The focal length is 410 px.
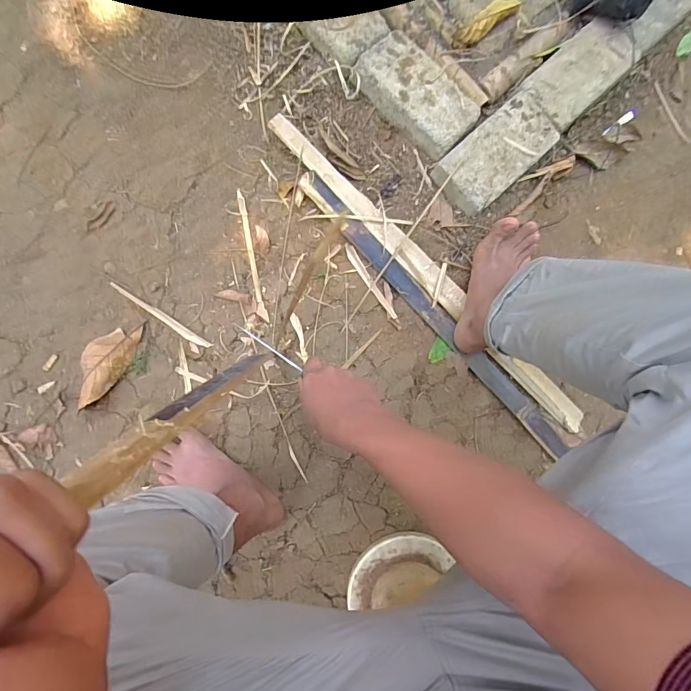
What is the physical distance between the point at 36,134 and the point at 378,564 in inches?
37.07

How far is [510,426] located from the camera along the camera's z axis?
0.695 metres

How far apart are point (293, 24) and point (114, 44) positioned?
1.080 feet

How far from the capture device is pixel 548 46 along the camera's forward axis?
2.456 ft

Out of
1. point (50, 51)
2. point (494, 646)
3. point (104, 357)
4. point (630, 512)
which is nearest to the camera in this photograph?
point (630, 512)

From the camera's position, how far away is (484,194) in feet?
2.216

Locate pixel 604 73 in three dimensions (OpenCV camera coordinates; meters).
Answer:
(0.453, -0.477, 0.717)

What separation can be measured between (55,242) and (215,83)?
1.310 ft

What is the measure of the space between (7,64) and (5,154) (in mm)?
166

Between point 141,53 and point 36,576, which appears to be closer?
point 36,576

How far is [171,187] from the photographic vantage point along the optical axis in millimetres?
721

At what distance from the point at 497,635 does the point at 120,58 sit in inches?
39.80

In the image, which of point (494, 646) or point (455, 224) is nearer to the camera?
point (494, 646)

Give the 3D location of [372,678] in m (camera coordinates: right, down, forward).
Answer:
(0.022, 0.270, 0.332)

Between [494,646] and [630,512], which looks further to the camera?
[494,646]

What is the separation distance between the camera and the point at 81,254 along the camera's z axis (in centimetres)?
70.0

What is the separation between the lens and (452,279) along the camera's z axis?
0.705 meters

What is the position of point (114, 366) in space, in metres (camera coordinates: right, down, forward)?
(-0.377, 0.035, 0.667)

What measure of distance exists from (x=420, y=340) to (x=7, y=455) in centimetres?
70.2

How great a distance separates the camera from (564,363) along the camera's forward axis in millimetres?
430

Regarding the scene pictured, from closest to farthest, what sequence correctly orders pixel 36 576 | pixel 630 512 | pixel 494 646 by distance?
1. pixel 36 576
2. pixel 630 512
3. pixel 494 646

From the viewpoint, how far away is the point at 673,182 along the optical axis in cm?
79.7

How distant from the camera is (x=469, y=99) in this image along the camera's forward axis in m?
0.687
